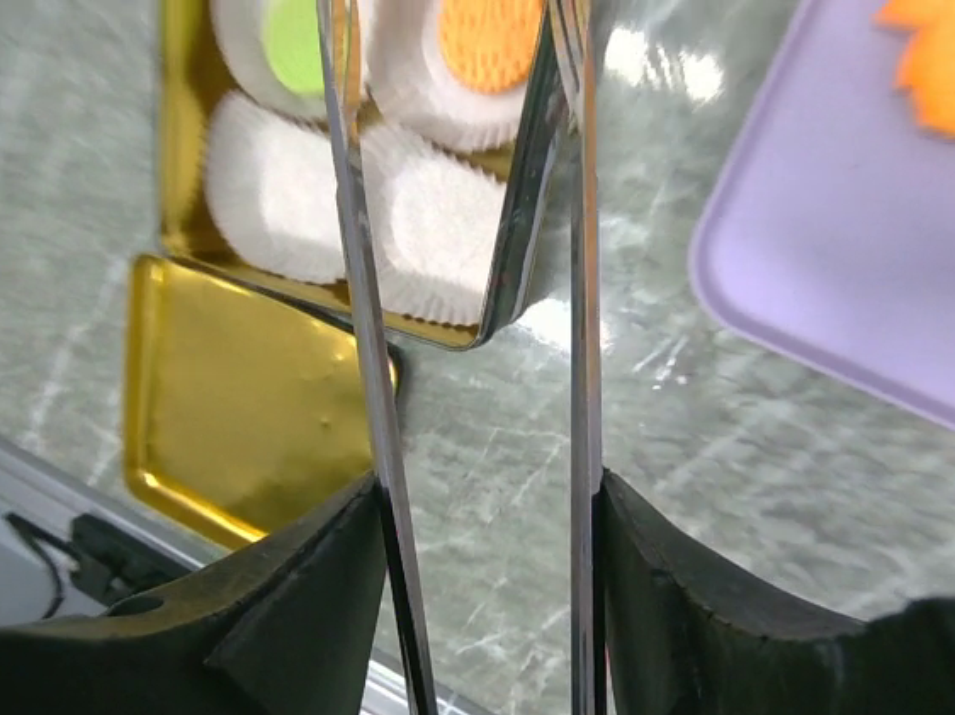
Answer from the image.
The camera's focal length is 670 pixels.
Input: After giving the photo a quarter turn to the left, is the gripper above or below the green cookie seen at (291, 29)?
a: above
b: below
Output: a
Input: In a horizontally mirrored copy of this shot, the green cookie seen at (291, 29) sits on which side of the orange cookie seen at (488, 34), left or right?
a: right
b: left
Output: a
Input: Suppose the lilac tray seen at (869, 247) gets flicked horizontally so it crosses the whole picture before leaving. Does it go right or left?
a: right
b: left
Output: b
